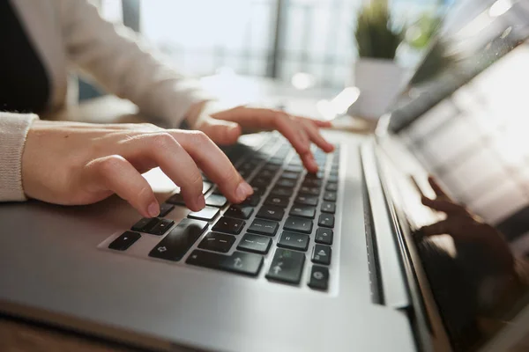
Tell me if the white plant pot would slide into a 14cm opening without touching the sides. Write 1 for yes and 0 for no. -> 1
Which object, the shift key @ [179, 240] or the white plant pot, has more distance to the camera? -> The white plant pot
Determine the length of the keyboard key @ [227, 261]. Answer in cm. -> 3.5cm
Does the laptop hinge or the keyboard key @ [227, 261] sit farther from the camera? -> The laptop hinge
